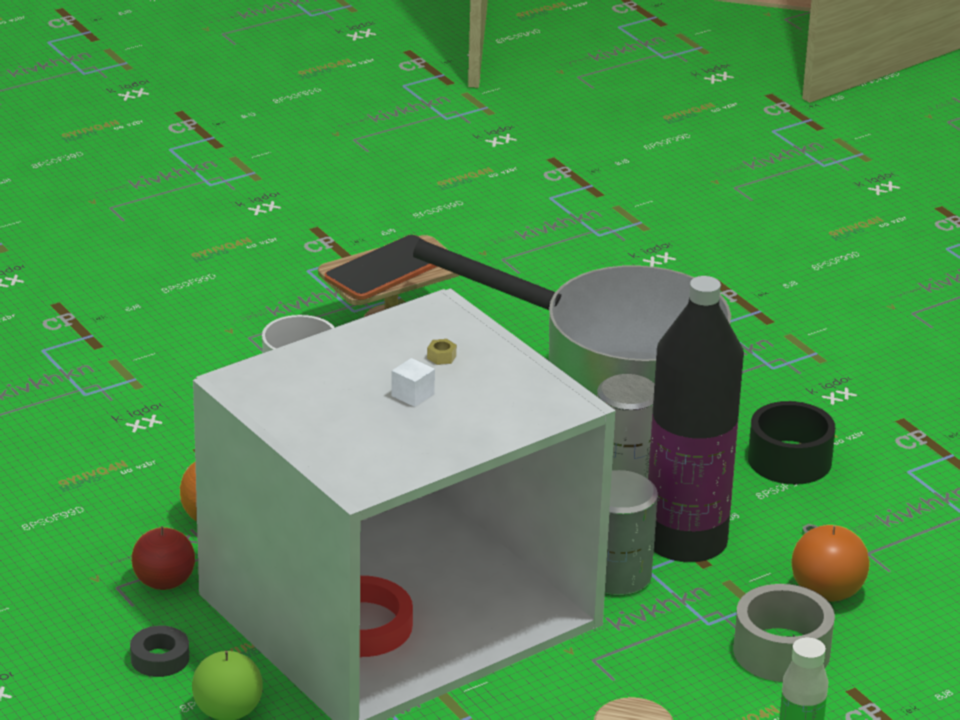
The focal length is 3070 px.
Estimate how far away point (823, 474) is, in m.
3.32
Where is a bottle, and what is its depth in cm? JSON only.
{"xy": [695, 428], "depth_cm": 309.6}
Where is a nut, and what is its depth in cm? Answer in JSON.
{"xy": [441, 351], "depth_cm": 301.0}
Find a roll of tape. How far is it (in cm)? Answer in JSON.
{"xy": [780, 614], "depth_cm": 308.6}
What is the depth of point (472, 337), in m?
3.06
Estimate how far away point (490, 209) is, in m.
3.80
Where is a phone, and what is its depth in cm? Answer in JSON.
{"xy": [379, 269], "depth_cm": 350.4}
